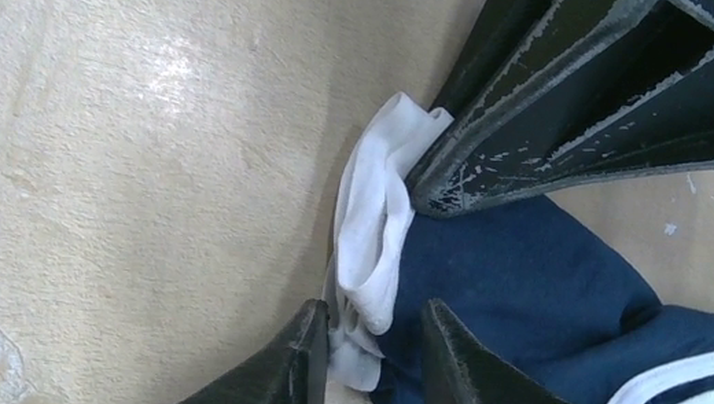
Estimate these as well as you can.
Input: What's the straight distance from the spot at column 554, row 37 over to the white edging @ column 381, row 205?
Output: 5.8 cm
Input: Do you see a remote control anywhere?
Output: no
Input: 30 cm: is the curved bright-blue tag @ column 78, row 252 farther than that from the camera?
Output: not in view
